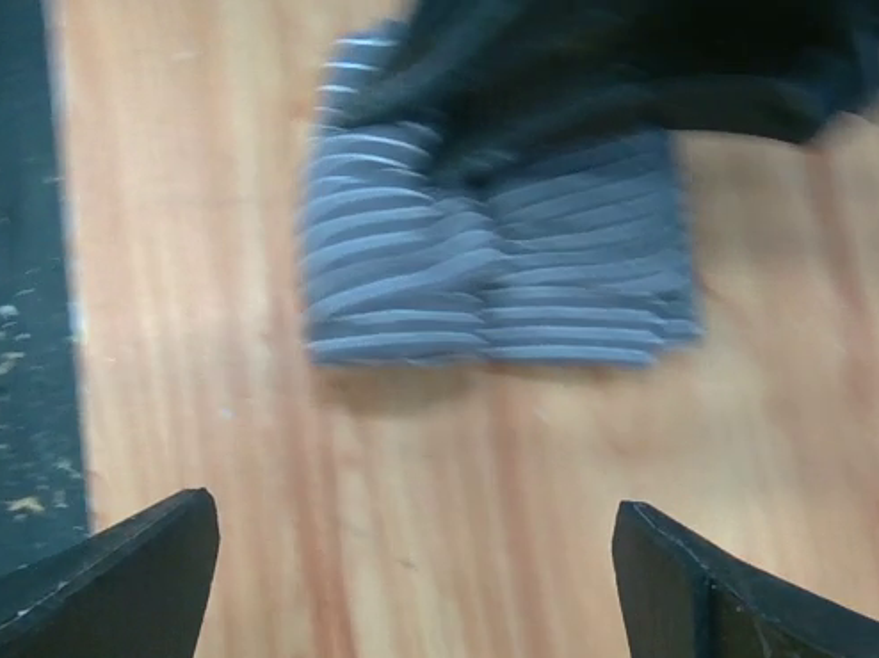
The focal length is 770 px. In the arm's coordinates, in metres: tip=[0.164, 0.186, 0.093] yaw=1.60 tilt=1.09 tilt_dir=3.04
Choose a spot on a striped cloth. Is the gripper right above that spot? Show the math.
Striped cloth: pixel (531, 267)
Going straight down, the gripper lands at: (359, 536)
Error right in the image ≈ 0.048 m
Error up in the image ≈ 0.082 m
Image right, in the arm's axes = (cos(yaw), sin(yaw)) = (cos(1.60), sin(1.60)) = (-0.029, 1.000)
Image up, in the arm's axes = (-sin(yaw), cos(yaw)) = (-1.000, -0.029)
Move = error right · image right + error up · image up = 0.048 · (-0.029, 1.000) + 0.082 · (-1.000, -0.029) = (-0.083, 0.046) m
Target = tip + move = (0.164, 0.186) + (-0.083, 0.046) = (0.081, 0.232) m
Length of the move = √((-0.083)² + 0.046²) = 0.095 m
Lined up (within 0.02 m)? 0.095 ≥ 0.02, so no
